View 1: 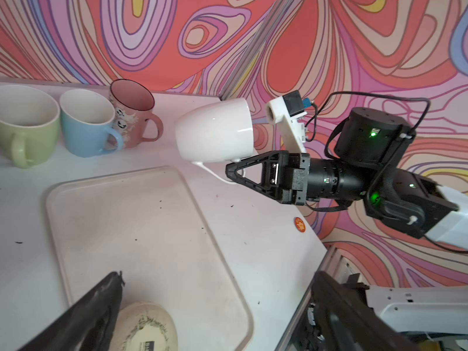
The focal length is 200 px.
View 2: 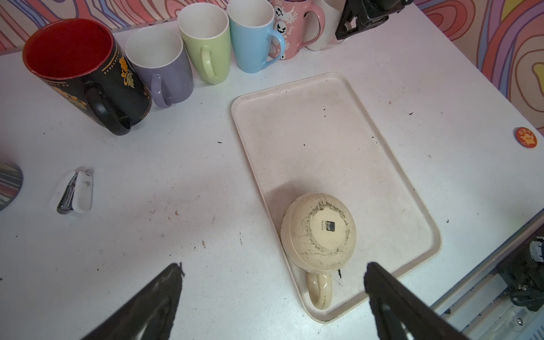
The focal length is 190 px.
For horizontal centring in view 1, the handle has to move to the right.
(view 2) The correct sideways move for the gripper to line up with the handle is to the left.
